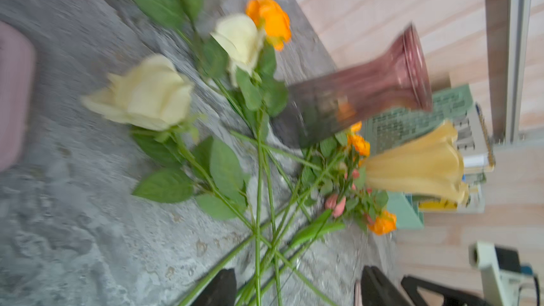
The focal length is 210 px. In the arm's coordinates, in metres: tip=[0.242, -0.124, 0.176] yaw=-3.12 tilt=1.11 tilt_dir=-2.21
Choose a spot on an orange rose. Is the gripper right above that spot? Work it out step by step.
Orange rose: pixel (266, 13)
Spot straight below the gripper: (157, 251)
Offset right in the image ≈ 0.068 m
Offset up in the image ≈ 0.295 m
Image right, in the arm's axes = (cos(yaw), sin(yaw)) = (cos(-3.12), sin(-3.12)) = (-1.000, -0.022)
Image up, in the arm's axes = (-sin(yaw), cos(yaw)) = (0.022, -1.000)
Move = offset right × image right + offset up × image up = 0.068 × (-1.000, -0.022) + 0.295 × (0.022, -1.000) = (-0.062, -0.296) m
Target = tip + move = (0.242, -0.124) + (-0.062, -0.296) = (0.180, -0.420) m
Length of the move = √((-0.062)² + (-0.296)²) = 0.302 m
Lined up (within 0.02 m)? 0.302 ≥ 0.02, so no
